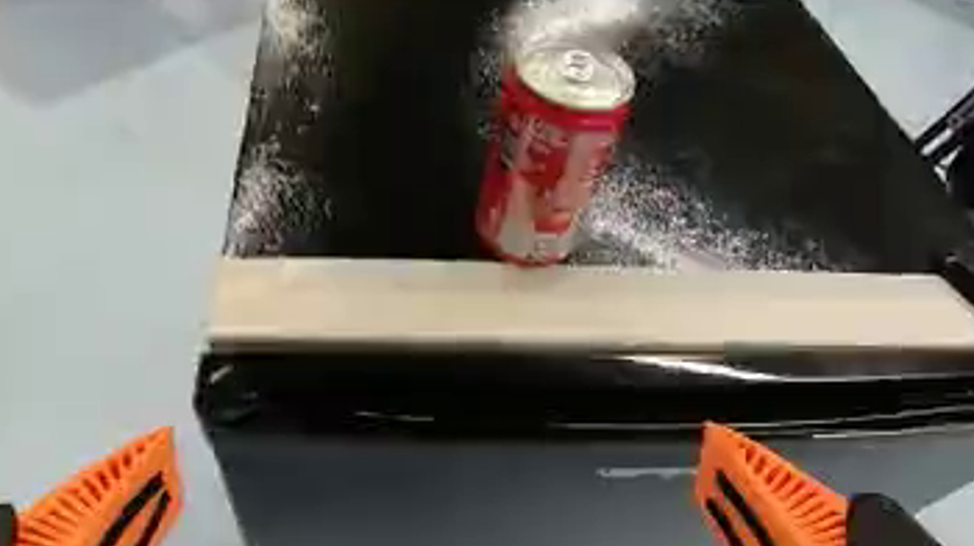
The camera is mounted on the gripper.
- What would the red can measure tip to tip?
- around 10.7 cm
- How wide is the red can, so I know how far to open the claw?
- around 5.5 cm
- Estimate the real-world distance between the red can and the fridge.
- around 20.0 cm
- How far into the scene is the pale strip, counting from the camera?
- around 33.7 cm
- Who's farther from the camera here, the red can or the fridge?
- the fridge
